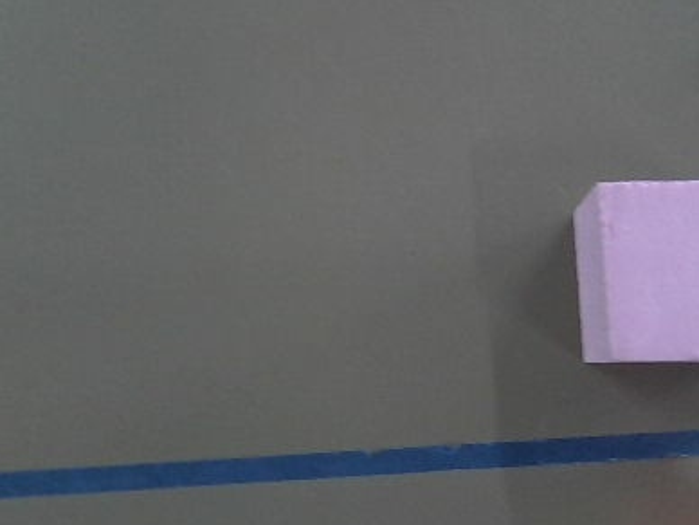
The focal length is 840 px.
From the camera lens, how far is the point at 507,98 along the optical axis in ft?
1.18

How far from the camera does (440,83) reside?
1.198ft

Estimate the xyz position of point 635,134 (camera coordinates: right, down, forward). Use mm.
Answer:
(124, -55, 352)

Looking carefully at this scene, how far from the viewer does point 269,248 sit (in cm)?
36.6

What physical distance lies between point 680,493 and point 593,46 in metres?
0.19

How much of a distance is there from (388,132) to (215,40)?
0.296 ft

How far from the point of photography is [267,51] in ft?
1.24

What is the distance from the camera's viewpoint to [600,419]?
339mm

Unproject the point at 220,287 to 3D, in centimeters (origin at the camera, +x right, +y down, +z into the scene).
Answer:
(-5.5, 1.1, 36.6)

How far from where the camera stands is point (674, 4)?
0.36 m

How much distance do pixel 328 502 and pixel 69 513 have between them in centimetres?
10.8

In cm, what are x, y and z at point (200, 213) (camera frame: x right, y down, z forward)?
(-6.5, -2.1, 37.1)

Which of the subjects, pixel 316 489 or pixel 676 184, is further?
pixel 316 489

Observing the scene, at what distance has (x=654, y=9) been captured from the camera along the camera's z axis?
357 mm

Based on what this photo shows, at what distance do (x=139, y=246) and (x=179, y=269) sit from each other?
2.1cm

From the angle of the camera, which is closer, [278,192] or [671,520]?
[671,520]

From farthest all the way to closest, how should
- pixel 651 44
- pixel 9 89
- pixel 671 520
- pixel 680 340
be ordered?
pixel 9 89 > pixel 651 44 > pixel 671 520 > pixel 680 340

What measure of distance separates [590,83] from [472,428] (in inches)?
6.17

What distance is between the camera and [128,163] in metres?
0.38

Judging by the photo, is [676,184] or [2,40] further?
[2,40]

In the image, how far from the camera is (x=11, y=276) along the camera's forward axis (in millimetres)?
378

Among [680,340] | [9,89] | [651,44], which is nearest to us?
[680,340]

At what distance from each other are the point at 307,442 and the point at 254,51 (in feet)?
0.57
